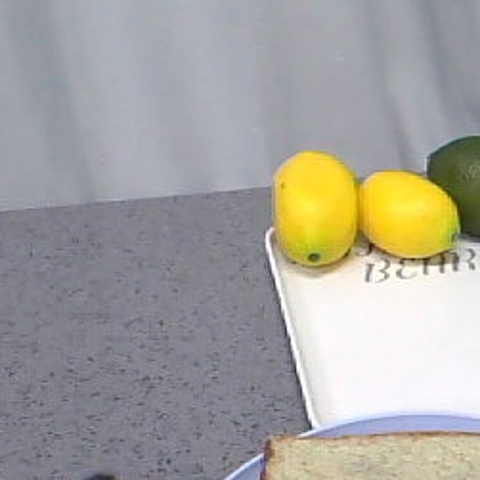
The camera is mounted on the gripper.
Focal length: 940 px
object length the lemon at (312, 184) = 3 inches
